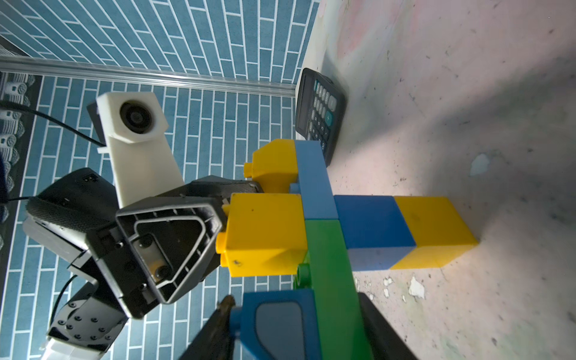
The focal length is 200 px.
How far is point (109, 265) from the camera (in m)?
0.127
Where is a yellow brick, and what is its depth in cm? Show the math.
Pixel: (262, 245)
Edge pixels: (217, 235), (305, 232)
Apparent size = √((305 − 217)² + (235 − 232)²) = 88 px
True size ≈ 4.3 cm
Distance = focal length × true size ÷ apparent size = 200 × 4.3 ÷ 88 = 9.8 cm
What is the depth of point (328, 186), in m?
0.121
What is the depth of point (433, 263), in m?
0.127
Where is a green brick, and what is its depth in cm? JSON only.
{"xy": [345, 343], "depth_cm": 7.6}
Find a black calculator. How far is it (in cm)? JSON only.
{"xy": [321, 106], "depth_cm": 33.9}
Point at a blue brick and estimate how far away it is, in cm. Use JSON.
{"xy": [319, 205], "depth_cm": 11.2}
